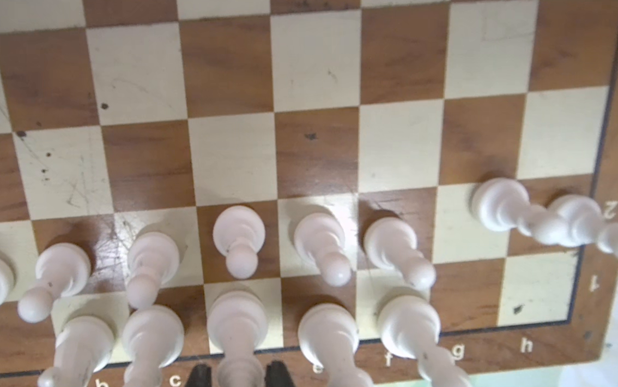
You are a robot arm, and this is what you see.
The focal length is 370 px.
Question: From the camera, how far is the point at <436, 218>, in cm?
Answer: 13.0 cm

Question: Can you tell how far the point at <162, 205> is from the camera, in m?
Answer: 0.108 m

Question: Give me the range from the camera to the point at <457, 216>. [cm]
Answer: 13.1 cm

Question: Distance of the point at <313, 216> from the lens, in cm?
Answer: 11.7 cm

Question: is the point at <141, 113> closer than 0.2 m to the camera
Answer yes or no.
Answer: yes

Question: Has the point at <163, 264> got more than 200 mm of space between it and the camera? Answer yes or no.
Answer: no

